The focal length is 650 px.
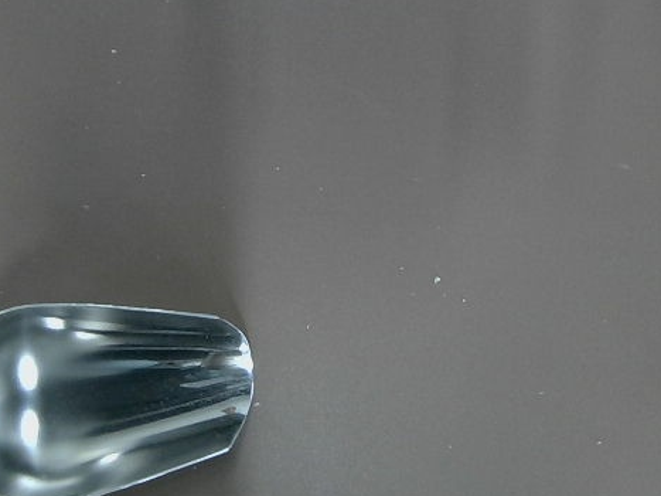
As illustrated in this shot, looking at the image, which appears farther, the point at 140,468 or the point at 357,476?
the point at 357,476

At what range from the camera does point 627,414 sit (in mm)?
348

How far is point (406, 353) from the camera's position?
1.128ft

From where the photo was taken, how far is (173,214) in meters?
0.335

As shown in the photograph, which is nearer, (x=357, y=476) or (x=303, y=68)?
(x=303, y=68)

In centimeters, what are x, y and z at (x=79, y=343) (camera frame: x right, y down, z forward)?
(-12.3, 4.7, 31.8)

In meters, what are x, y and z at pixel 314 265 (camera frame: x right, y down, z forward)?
(-0.008, 0.009, 0.338)

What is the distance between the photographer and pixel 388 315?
0.342 meters

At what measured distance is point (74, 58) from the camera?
12.84 inches

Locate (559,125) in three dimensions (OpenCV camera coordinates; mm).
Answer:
(115, -62, 333)

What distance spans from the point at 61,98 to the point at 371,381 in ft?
0.711

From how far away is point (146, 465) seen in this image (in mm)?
328

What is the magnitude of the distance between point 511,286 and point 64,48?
0.850 ft

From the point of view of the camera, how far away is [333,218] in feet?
1.102

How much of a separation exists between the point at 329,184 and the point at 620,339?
17.0cm

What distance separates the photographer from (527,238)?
33.9cm

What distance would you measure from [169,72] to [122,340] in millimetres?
137

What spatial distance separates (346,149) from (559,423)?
0.180 meters

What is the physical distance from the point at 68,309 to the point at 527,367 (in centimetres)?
23.3

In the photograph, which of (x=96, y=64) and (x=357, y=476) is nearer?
(x=96, y=64)

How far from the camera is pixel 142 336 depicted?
1.073 feet
